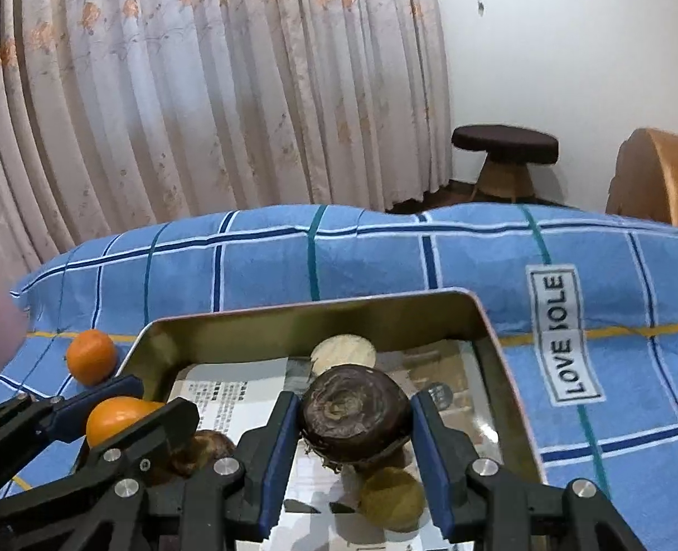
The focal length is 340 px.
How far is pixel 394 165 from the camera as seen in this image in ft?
6.23

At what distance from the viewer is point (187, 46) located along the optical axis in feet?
2.84

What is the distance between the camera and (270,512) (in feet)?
0.21

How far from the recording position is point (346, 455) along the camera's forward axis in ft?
0.32

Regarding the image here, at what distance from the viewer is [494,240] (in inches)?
8.04

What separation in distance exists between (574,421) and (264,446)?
0.524 ft

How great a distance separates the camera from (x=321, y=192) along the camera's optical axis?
1463 mm

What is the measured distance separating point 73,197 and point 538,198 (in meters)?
2.52

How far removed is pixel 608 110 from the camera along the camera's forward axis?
1430 mm

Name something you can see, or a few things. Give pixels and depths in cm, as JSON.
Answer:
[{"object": "small green fruit", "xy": [393, 498], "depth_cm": 11.1}, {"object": "dark brown taro", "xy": [354, 411], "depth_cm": 10.5}]

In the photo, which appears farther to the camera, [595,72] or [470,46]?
[470,46]

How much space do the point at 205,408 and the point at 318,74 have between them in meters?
1.45

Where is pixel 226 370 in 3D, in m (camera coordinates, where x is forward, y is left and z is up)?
(0.213, 0.075, -0.062)

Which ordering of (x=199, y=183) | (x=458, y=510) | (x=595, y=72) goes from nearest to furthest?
(x=458, y=510)
(x=199, y=183)
(x=595, y=72)

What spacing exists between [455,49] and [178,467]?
251.7 centimetres

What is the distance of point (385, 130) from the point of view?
69.82 inches

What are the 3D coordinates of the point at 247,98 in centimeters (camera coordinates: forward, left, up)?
(113.0, 34.1, 66.9)

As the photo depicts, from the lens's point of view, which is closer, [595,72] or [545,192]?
[595,72]
